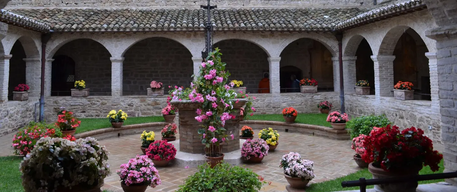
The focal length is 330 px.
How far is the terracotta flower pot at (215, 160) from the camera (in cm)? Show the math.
Edge pixels: (204, 156), (224, 156)
Actual span ≈ 36.9 cm
Span in the image = 224 - 204 = 20 px
Distance from the camera = focal length × actual span / span in the image = 330 × 36.9 / 20 = 608.9 cm
